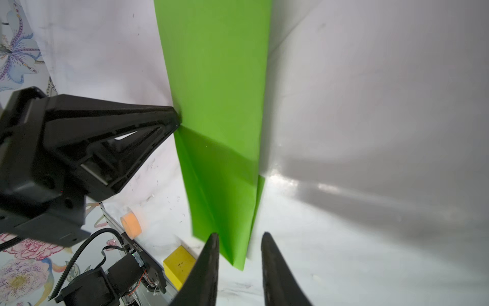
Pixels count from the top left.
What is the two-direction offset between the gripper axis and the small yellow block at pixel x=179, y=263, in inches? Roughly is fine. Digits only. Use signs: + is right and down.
[-3, 6]
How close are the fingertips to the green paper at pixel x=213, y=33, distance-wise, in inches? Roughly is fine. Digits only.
4
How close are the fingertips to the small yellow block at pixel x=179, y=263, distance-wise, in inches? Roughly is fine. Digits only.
7
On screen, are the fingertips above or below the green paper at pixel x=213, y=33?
below
